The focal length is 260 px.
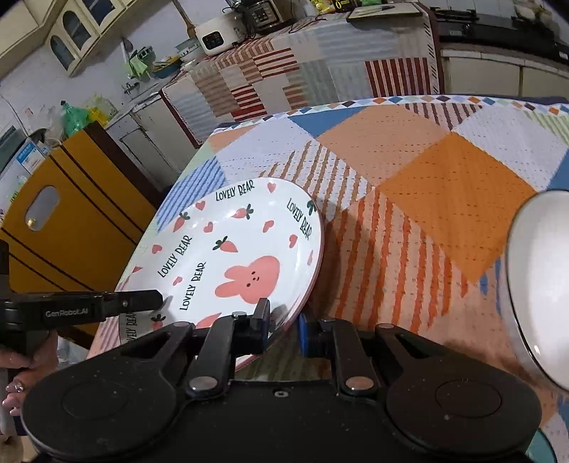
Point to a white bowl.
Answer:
(537, 277)

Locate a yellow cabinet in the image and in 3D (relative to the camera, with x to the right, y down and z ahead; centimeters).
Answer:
(64, 221), at (-43.2, -5.1, 39.4)

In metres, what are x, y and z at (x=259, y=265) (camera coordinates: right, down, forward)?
(-0.016, 0.013, 0.196)

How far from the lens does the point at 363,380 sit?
5.8 centimetres

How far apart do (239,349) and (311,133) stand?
301mm

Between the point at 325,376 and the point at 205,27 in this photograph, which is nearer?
the point at 325,376

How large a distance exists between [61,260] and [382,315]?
552 millimetres

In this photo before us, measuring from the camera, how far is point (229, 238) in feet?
0.755

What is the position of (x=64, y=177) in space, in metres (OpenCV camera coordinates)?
(-0.432, -0.138, 0.383)

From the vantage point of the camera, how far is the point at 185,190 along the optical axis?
0.377 m

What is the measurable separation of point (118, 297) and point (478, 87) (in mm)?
1235

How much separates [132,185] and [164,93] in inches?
42.68

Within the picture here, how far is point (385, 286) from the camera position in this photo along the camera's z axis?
0.179 meters

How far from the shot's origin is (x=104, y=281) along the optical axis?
1.528ft

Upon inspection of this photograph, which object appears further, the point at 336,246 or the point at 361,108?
the point at 361,108

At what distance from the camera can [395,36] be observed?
667 millimetres

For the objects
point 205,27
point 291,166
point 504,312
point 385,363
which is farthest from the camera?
point 205,27

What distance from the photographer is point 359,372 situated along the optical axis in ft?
0.202

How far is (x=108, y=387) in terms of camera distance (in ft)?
0.154
